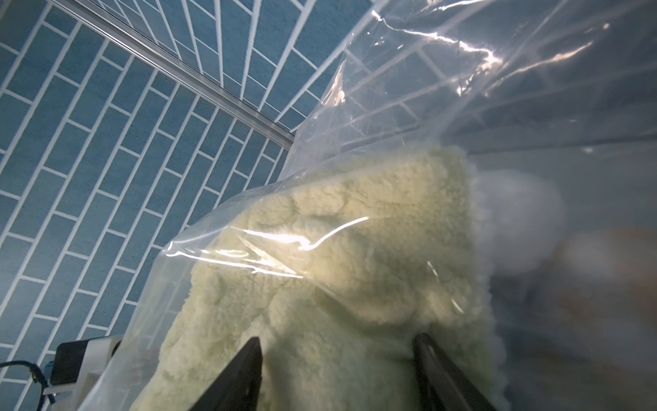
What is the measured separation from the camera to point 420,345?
0.08 metres

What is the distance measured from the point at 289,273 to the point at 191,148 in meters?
0.52

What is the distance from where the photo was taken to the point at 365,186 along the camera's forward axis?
0.347ft

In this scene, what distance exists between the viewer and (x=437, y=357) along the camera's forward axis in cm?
7.8

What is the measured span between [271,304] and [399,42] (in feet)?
0.66

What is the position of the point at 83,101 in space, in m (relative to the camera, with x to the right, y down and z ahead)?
(-0.458, -0.189, 0.427)

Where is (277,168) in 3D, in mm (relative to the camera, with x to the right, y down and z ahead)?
(-135, -101, 589)

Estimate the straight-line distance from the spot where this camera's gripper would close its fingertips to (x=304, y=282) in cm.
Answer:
2.5

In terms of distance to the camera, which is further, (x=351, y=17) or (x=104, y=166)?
(x=104, y=166)

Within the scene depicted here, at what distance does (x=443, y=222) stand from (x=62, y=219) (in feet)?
2.15

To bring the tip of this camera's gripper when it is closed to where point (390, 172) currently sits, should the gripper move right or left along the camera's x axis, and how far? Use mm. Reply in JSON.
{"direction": "right", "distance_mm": 27}

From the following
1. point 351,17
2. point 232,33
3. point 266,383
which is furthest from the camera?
point 232,33

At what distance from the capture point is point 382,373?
3.28 inches

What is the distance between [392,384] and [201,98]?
1.932 feet

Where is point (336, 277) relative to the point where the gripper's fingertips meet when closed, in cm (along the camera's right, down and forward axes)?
(0.2, -2.4, 0.1)

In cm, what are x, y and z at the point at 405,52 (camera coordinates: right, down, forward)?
(6.2, -12.2, 18.9)

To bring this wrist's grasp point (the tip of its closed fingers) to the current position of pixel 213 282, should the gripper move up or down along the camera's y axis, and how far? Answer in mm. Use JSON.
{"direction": "up", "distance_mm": 20}

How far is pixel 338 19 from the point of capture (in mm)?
201

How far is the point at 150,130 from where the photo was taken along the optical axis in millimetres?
473

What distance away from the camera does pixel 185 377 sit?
0.09 meters

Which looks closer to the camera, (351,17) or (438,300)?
(438,300)

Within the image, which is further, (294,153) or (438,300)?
(294,153)

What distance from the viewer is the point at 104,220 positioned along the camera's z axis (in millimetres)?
464

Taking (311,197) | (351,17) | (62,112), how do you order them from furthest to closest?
1. (62,112)
2. (351,17)
3. (311,197)

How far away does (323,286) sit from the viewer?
9.8 cm

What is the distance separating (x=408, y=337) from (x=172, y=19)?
1.493ft

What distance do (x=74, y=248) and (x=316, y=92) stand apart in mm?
547
